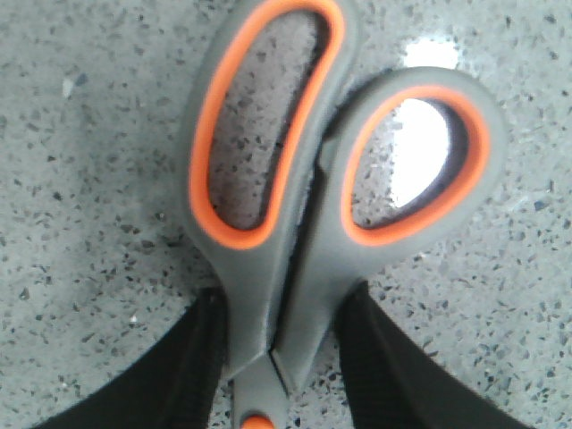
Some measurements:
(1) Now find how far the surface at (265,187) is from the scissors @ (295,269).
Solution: Looks like 25 mm.
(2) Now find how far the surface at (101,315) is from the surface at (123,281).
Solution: Looks like 13 mm.
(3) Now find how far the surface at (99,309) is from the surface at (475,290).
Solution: Looks like 108 mm.
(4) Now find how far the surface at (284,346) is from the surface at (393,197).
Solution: Looks like 49 mm.
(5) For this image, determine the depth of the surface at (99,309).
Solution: The surface at (99,309) sits about 131 mm away.
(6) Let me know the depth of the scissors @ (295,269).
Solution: Maybe 113 mm.
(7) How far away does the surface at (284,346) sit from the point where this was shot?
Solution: 114 mm.
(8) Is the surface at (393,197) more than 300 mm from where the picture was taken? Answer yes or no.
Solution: No.
